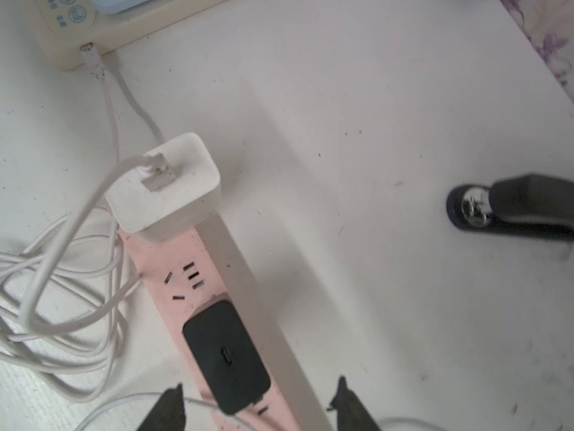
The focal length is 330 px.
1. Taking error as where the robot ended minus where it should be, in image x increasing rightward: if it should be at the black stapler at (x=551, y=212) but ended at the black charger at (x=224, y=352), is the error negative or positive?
negative
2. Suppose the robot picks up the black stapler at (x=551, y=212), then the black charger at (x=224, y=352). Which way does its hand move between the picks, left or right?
left
